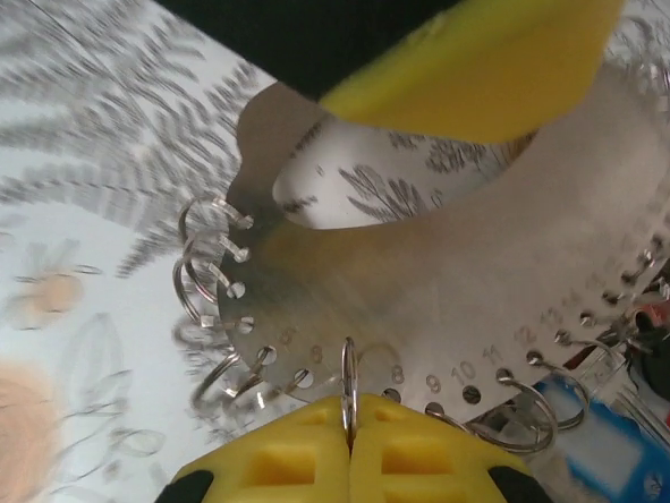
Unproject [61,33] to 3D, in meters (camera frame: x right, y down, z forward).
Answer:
(-0.095, -0.076, 0.153)

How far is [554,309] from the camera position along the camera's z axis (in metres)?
0.122

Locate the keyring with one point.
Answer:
(350, 385)

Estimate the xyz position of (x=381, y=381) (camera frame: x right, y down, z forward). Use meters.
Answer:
(0.012, 0.033, 0.111)

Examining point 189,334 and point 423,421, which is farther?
point 189,334

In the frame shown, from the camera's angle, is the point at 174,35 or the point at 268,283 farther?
the point at 174,35

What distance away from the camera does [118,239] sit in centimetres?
13.1

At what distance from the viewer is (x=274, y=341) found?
0.377 ft

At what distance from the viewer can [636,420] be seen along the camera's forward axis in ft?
0.413

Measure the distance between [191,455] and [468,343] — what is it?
0.255ft

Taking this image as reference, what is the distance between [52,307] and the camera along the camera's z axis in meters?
0.122

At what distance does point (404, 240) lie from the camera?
0.131 metres

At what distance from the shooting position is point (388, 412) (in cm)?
8.1

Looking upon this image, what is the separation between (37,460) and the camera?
0.110 meters

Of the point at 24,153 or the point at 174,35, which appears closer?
the point at 24,153

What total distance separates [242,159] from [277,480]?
96 mm

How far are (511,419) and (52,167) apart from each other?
0.154 meters

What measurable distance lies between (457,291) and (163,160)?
99 millimetres
